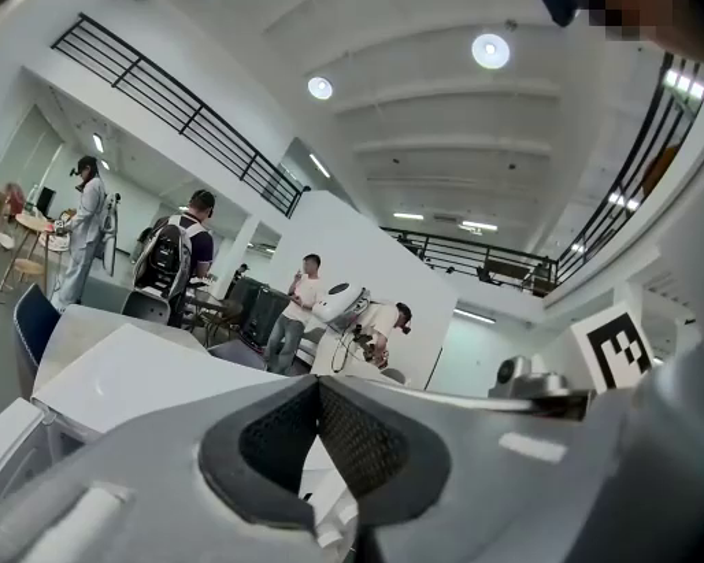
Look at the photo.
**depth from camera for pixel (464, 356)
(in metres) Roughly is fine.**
4.7

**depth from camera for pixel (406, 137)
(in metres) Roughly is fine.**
4.2

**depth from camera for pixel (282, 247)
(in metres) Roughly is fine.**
4.0

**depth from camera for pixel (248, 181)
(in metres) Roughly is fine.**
3.3

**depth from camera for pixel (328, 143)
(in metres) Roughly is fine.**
4.3

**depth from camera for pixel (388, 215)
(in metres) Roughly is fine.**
6.1

